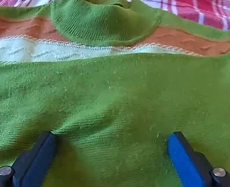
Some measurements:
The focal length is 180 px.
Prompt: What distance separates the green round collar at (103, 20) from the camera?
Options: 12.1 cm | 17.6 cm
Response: 17.6 cm

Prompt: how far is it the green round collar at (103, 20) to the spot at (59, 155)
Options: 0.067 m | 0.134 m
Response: 0.134 m

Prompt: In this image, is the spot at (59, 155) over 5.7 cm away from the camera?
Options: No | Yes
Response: Yes

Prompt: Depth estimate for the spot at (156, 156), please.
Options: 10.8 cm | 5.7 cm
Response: 10.8 cm

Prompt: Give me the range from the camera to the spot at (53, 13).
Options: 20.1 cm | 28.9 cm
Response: 20.1 cm

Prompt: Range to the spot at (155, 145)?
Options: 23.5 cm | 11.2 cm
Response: 11.2 cm

